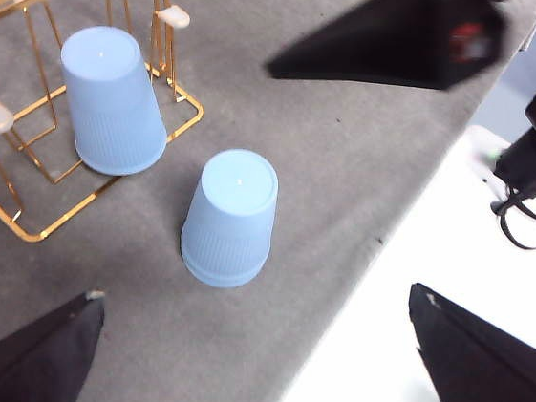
Where does the mid cup @ (112, 98) sit relative to the end effector, in its frame, along all three axes?
(A) right 0.111m / up 0.024m / forward 0.228m (B) left 0.111m / down 0.024m / forward 0.228m (C) left 0.111m / up 0.024m / forward 0.228m (D) right 0.111m / down 0.024m / forward 0.228m
(C)

